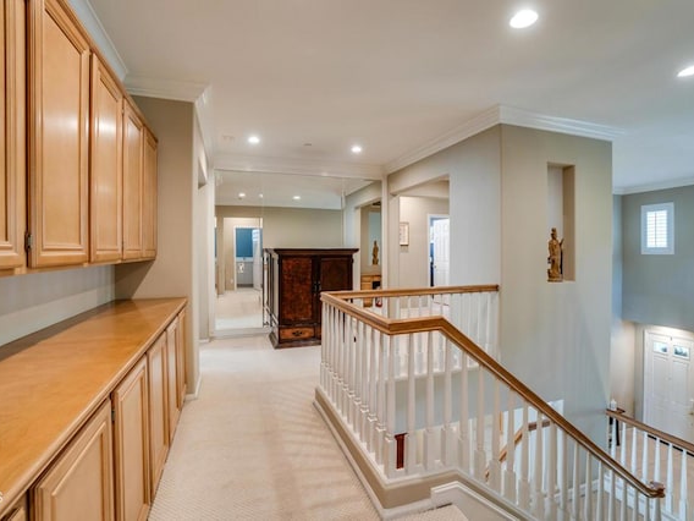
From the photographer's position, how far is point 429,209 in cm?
626

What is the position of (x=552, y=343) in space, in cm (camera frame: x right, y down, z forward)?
(228, 91, 370)

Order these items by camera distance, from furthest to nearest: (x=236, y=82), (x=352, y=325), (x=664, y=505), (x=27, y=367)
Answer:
1. (x=664, y=505)
2. (x=236, y=82)
3. (x=352, y=325)
4. (x=27, y=367)

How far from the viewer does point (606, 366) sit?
395 centimetres

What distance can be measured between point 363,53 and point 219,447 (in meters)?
2.96

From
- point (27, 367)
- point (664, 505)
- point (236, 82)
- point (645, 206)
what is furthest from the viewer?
point (645, 206)

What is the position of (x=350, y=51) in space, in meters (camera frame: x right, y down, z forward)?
(0.02, -1.49, 2.35)

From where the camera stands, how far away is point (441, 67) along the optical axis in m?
2.60

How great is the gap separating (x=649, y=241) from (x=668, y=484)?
5.44 meters

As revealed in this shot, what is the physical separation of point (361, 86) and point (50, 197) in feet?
7.94

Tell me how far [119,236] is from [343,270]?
339cm

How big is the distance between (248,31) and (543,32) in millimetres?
1932

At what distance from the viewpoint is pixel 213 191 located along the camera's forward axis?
16.1ft

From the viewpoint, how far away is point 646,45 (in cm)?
233

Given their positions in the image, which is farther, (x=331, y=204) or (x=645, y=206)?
(x=645, y=206)

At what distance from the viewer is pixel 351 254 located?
16.6 ft

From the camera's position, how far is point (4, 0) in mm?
981

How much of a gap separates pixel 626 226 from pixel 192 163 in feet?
29.6

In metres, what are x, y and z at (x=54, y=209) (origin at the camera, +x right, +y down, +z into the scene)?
(-1.13, -0.20, 1.25)

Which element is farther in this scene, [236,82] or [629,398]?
[629,398]

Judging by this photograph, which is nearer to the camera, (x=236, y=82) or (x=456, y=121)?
(x=236, y=82)

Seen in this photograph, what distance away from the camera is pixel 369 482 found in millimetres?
1876

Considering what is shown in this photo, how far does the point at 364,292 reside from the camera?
9.39ft
